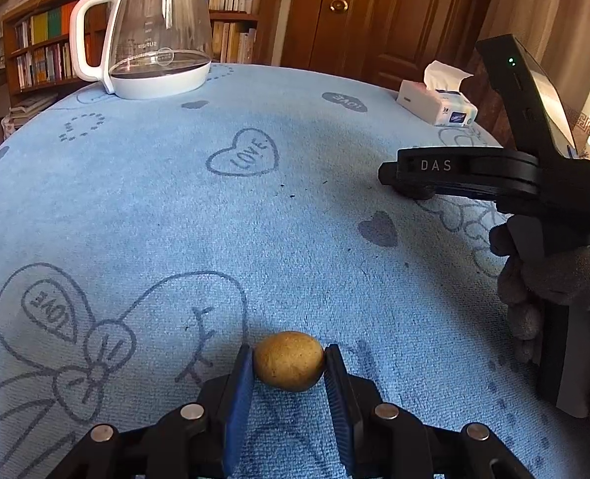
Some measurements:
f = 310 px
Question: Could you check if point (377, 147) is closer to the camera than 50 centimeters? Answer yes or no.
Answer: Yes

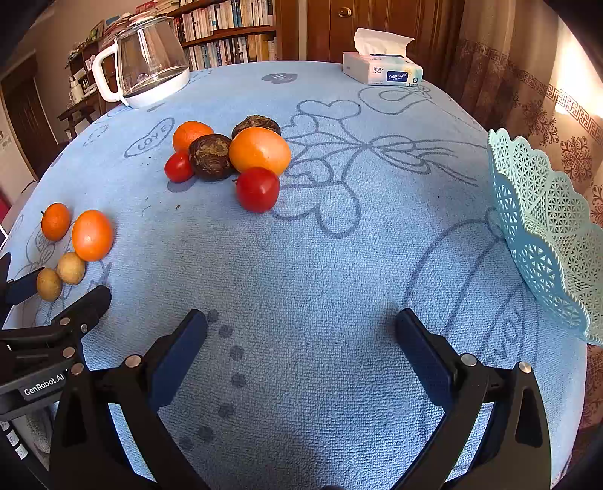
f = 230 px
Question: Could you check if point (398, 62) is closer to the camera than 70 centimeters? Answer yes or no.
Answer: Yes

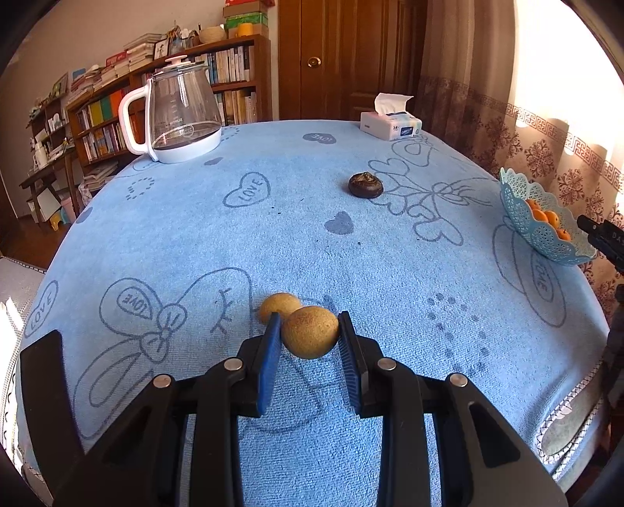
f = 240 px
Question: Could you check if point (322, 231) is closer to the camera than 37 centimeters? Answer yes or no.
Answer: Yes

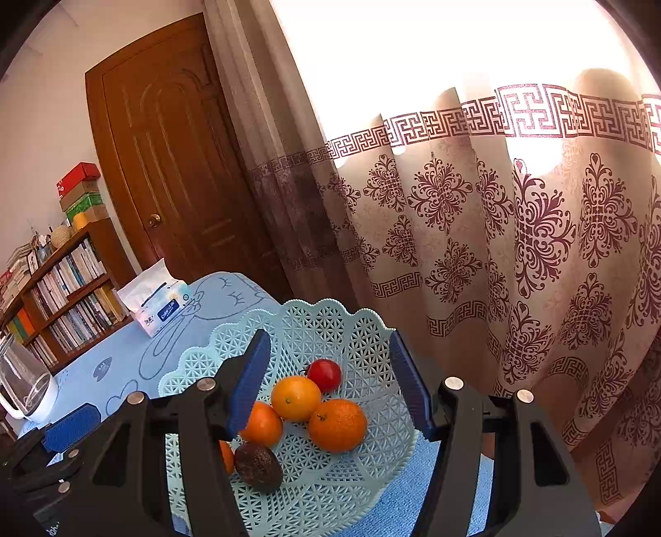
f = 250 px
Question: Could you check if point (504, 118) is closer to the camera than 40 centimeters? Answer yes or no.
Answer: Yes

